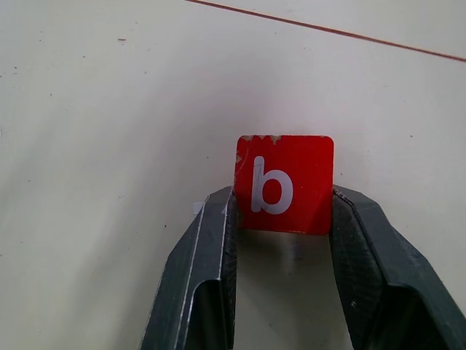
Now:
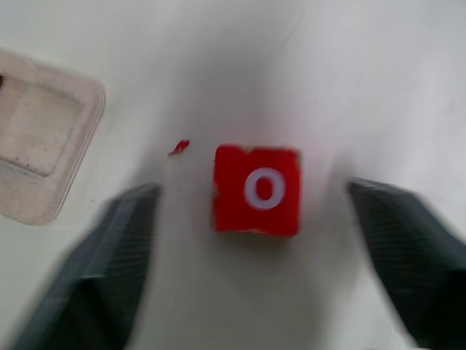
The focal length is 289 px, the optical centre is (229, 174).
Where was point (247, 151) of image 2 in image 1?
moved
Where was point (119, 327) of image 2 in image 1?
on the gripper
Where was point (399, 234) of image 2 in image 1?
on the gripper
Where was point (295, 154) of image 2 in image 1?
moved
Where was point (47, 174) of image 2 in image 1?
out of view
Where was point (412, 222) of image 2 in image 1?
on the gripper
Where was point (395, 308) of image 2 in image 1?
on the gripper
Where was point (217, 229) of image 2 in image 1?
moved
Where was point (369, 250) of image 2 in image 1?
on the gripper
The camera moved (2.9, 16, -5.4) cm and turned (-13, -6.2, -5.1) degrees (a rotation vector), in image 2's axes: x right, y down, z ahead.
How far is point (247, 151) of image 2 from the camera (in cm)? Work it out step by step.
Same point in image 1: it moved, so can't triangulate
Estimated depth: about 10.0 cm
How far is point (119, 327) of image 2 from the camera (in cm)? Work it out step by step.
Same point in image 1: it moves with the camera, so can't triangulate
Estimated depth: about 6.2 cm
